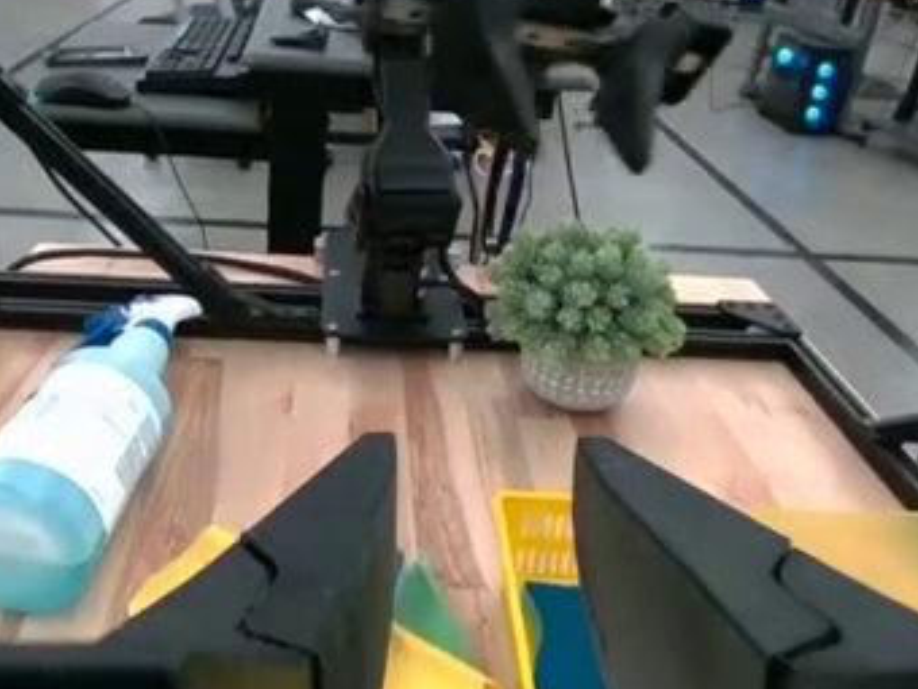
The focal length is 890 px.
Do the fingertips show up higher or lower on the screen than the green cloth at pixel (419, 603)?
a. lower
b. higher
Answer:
b. higher
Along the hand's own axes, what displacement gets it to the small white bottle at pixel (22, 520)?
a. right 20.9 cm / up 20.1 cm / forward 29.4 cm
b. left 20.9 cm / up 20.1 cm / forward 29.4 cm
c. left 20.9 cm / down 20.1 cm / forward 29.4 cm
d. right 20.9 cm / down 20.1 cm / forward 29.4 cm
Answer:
c. left 20.9 cm / down 20.1 cm / forward 29.4 cm
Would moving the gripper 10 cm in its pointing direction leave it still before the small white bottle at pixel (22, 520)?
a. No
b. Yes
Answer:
b. Yes
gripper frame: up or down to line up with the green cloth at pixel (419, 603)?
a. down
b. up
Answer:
a. down
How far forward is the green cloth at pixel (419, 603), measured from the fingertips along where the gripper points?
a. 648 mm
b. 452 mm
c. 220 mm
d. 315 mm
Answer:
d. 315 mm
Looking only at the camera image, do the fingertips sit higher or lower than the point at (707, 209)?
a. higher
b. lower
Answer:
b. lower
